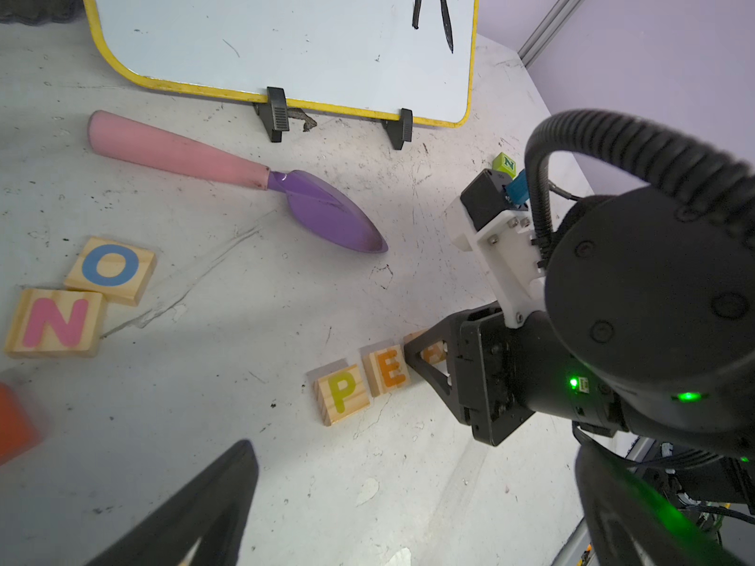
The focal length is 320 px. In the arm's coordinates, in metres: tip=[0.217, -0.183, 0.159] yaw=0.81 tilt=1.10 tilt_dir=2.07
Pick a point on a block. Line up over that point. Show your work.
Block: pixel (112, 270)
Where the gripper would land: (301, 473)
Gap right in the picture ≈ -0.126 m
Gap up in the picture ≈ 0.090 m
Picture right, in the arm's axes = (cos(yaw), sin(yaw)) = (cos(0.81), sin(0.81)) = (0.689, 0.724)
Picture up, in the arm's axes = (-sin(yaw), cos(yaw)) = (-0.724, 0.689)
Move = gap right * picture right + gap up * picture up = -0.126 * (0.689, 0.724) + 0.090 * (-0.724, 0.689) = (-0.152, -0.029) m
Goal = tip + move = (0.217, -0.183) + (-0.152, -0.029) = (0.065, -0.212) m
Distance to move = sqrt((-0.152)^2 + (-0.029)^2) = 0.155 m
Lined up already (within 0.02 m)? 0.155 >= 0.02, so no
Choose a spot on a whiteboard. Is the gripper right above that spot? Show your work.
Whiteboard: pixel (348, 57)
Where the gripper would land: (301, 473)
Gap right in the picture ≈ -0.034 m (as if seen from straight overhead; perspective puts the point's pixel right of the landing spot)
Gap up in the picture ≈ 0.317 m
Picture right, in the arm's axes = (cos(yaw), sin(yaw)) = (cos(0.81), sin(0.81)) = (0.689, 0.724)
Picture up, in the arm's axes = (-sin(yaw), cos(yaw)) = (-0.724, 0.689)
Move = gap right * picture right + gap up * picture up = -0.034 * (0.689, 0.724) + 0.317 * (-0.724, 0.689) = (-0.253, 0.194) m
Goal = tip + move = (0.217, -0.183) + (-0.253, 0.194) = (-0.036, 0.011) m
Distance to move = sqrt((-0.253)^2 + 0.194^2) = 0.319 m
Lined up (within 0.02 m)? 0.319 >= 0.02, so no
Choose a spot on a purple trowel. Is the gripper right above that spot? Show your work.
Purple trowel: pixel (121, 138)
Where the gripper would land: (301, 473)
Gap right in the picture ≈ -0.151 m
Gap up in the picture ≈ 0.169 m
Picture right, in the arm's axes = (cos(yaw), sin(yaw)) = (cos(0.81), sin(0.81)) = (0.689, 0.724)
Picture up, in the arm's axes = (-sin(yaw), cos(yaw)) = (-0.724, 0.689)
Move = gap right * picture right + gap up * picture up = -0.151 * (0.689, 0.724) + 0.169 * (-0.724, 0.689) = (-0.226, 0.007) m
Goal = tip + move = (0.217, -0.183) + (-0.226, 0.007) = (-0.009, -0.176) m
Distance to move = sqrt((-0.226)^2 + 0.007^2) = 0.226 m
Lined up (within 0.02 m)? 0.226 >= 0.02, so no
